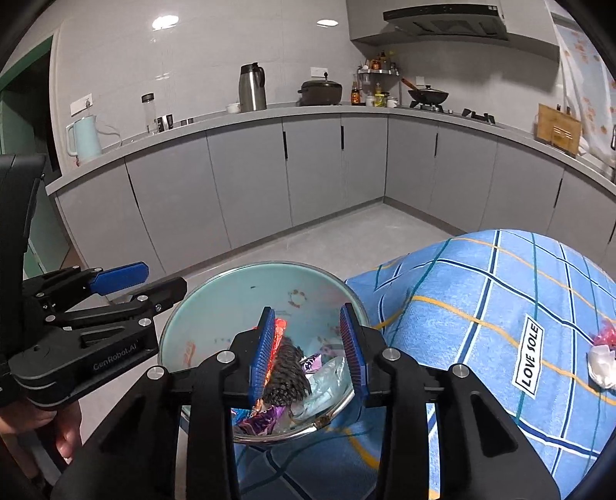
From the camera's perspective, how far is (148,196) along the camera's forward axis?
2.890 ft

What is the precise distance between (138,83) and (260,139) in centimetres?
98.7

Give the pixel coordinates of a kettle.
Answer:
(85, 139)

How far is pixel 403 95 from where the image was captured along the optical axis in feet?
5.606

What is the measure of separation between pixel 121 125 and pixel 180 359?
1.594m

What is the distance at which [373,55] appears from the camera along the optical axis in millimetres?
1652

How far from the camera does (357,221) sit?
5.293 feet

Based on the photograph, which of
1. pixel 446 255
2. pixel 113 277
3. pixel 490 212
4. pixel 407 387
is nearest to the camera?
pixel 407 387

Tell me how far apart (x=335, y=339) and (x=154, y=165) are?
1.005 meters

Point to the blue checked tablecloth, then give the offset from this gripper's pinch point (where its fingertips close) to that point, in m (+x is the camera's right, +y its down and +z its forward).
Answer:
(481, 304), offset (0.183, 0.017, 0.064)

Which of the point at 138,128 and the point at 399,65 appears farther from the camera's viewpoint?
the point at 399,65

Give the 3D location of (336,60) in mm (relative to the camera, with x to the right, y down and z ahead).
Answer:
(271, -1663, 1545)

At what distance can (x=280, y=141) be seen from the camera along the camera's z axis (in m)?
1.123

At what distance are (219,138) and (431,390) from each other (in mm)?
1138

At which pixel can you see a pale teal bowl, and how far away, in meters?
(216, 308), 0.297 meters

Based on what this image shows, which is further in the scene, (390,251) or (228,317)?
(390,251)

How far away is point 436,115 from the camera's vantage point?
1100 mm

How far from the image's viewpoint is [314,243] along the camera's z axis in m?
1.428

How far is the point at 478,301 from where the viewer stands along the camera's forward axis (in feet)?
0.645

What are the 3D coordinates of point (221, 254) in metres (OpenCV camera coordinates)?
(-0.460, 0.010, 1.256)
